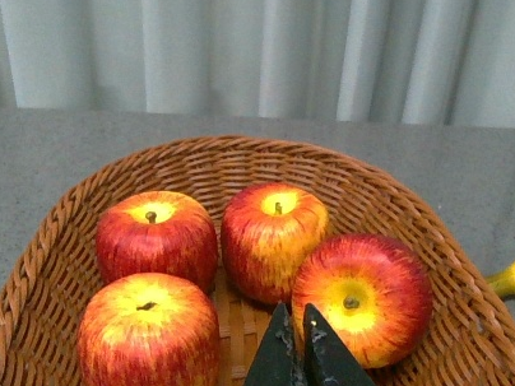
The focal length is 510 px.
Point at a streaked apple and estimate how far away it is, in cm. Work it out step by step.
Location: (365, 280)
Edges: (303, 262), (427, 328)
Size in the image = √((427 − 303)² + (328 − 262)²) = 140 px
Physical size ≈ 6.7 cm
Distance = focal length × physical size / size in the image = 510 × 6.7 / 140 = 24.4 cm
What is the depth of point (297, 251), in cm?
29.2
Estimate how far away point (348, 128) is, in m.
0.63
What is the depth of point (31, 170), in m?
0.50
